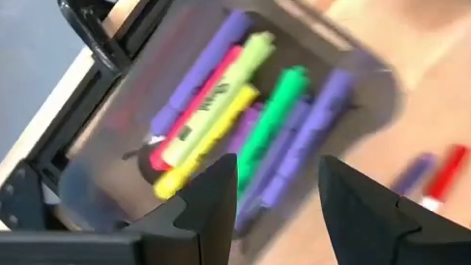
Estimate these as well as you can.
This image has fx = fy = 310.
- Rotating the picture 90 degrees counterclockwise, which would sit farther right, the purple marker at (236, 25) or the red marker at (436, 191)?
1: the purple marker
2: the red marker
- 2: the red marker
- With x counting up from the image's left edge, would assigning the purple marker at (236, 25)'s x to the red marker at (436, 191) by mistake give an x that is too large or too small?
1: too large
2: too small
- 2: too small
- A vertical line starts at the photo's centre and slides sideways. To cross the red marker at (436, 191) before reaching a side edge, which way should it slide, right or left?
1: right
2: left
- 1: right
